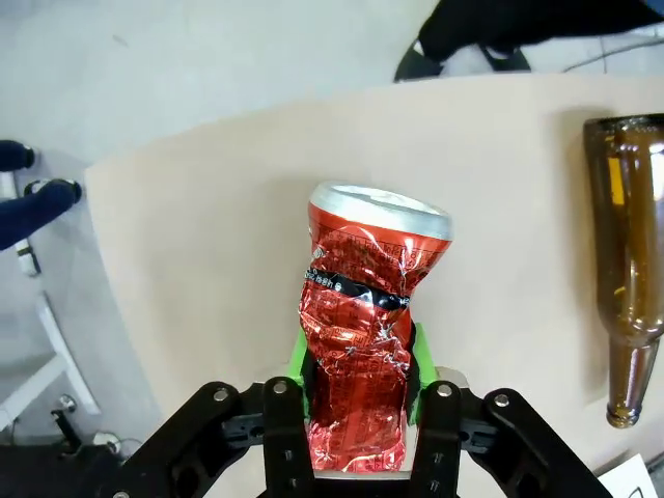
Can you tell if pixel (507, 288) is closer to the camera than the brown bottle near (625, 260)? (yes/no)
No.
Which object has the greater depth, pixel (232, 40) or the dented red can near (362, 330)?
pixel (232, 40)
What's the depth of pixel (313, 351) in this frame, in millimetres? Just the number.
136
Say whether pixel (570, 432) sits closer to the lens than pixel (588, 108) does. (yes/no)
No.
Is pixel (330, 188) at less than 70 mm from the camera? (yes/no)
No.
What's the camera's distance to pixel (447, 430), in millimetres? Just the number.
89
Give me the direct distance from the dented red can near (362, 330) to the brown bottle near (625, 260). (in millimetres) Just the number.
137
